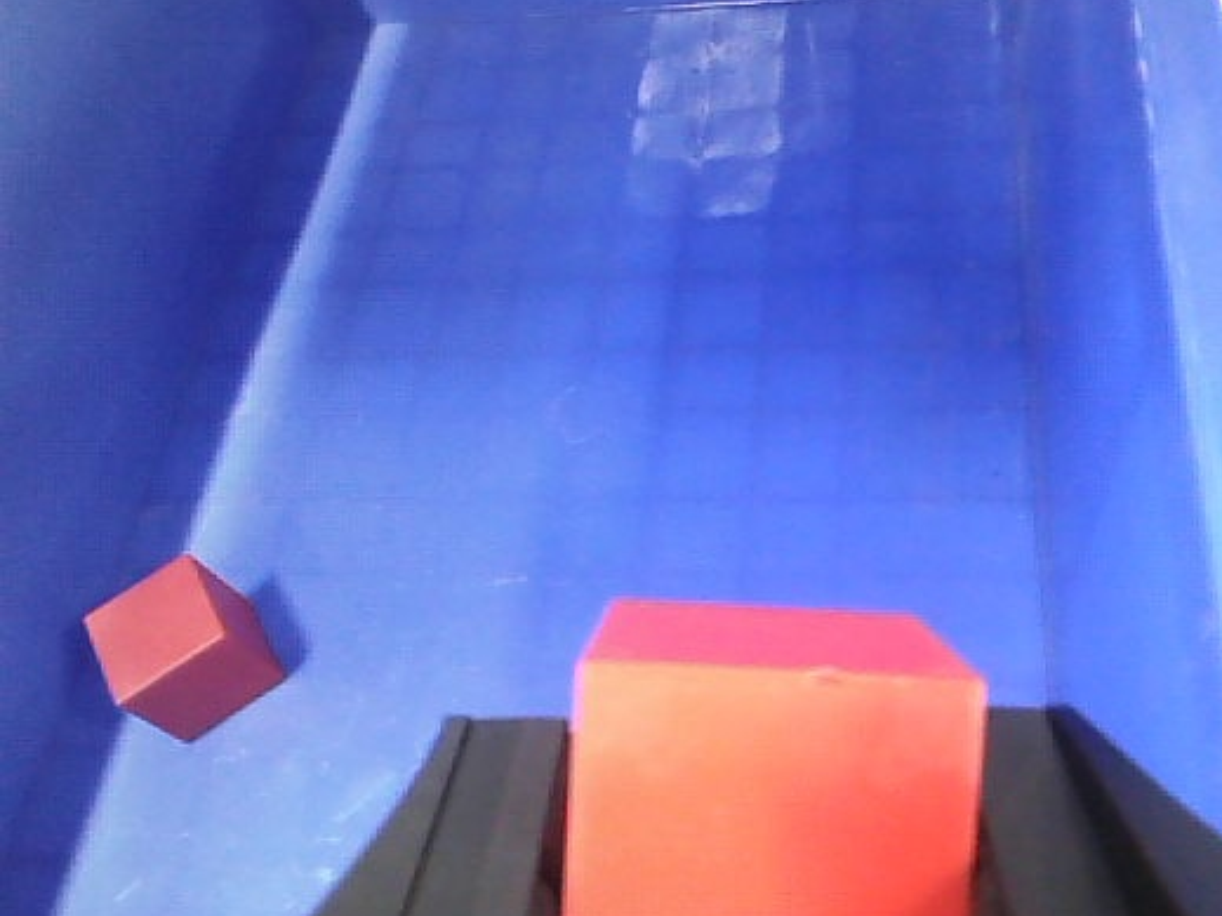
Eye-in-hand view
Query: how wide would u say the red cube @ <180, 641> is
A) 48 mm
B) 6 mm
C) 12 mm
D) 24 mm
Result: A) 48 mm
Query: How far away from the viewer does the red cube @ <180, 641> sit?
A) 350 mm
B) 77 mm
C) 165 mm
D) 36 mm
Result: A) 350 mm
